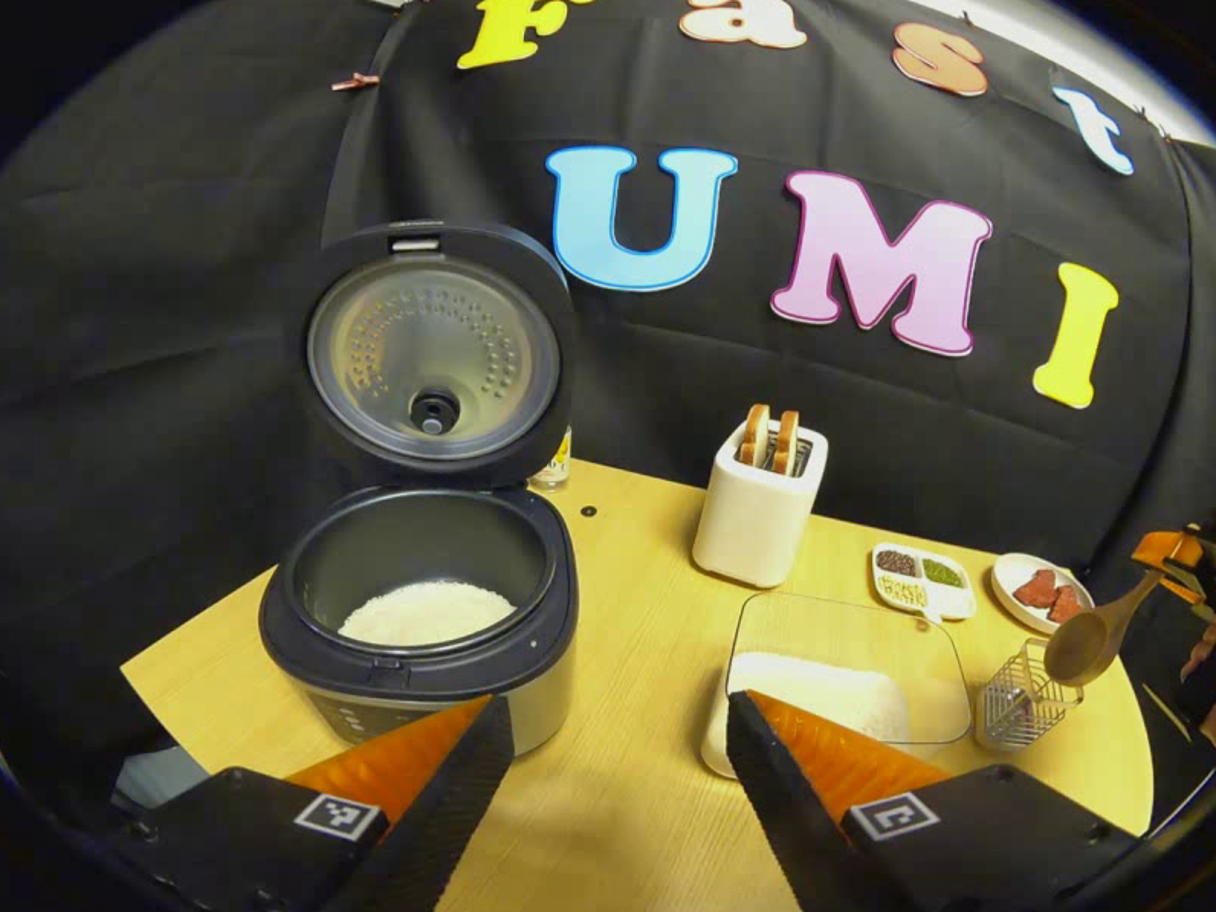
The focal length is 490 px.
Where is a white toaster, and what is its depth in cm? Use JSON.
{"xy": [761, 500], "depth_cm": 50.6}
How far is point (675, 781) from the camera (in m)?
0.310
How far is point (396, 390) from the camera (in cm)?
36.5
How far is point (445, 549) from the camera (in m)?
0.422
